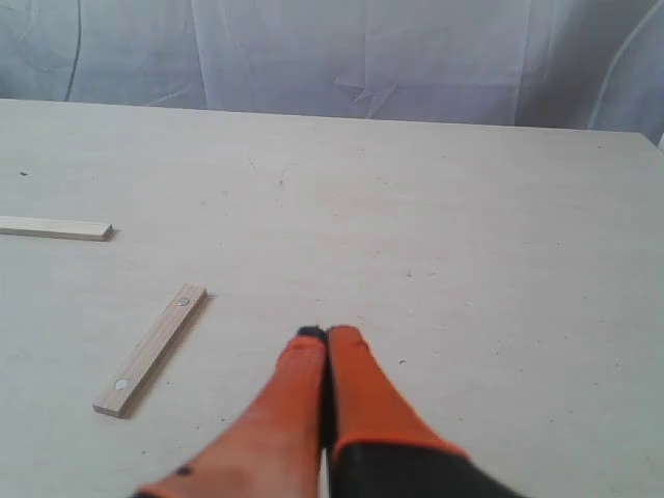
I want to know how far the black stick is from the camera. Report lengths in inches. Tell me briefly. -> This photo doesn't show any black stick.
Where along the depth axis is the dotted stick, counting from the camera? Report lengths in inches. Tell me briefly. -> Around 13.5 inches.
